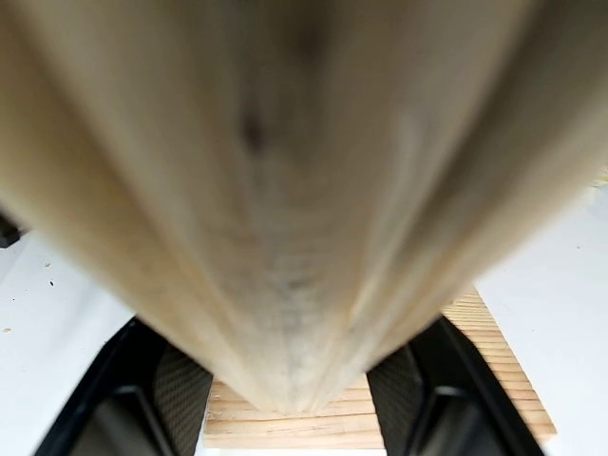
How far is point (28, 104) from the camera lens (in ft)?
0.20

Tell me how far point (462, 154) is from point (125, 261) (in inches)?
3.04

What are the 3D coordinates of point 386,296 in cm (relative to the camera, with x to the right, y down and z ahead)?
(1.9, 1.1, 6.2)

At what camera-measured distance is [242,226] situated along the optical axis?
6.0 cm

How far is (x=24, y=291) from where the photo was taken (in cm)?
22.1

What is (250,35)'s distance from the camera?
0.05 m

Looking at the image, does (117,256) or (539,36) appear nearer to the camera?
(539,36)

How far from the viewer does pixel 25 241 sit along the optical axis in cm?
25.3

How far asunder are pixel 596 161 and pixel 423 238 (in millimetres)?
52

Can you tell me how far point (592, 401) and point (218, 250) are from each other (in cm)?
31.0

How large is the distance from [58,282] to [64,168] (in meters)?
0.22

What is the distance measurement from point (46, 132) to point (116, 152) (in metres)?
0.02

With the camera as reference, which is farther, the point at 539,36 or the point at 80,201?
the point at 80,201

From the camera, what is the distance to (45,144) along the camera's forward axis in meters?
0.06

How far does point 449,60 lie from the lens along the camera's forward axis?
0.159ft

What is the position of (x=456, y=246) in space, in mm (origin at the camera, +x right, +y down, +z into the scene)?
(36, 0, 65)

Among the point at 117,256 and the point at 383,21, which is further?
the point at 117,256

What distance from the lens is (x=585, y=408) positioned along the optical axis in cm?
21.1

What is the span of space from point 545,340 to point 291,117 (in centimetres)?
31.1

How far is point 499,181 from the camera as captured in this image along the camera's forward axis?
6.1cm

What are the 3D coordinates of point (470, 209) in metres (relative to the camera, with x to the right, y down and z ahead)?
(0.038, -0.008, 0.062)
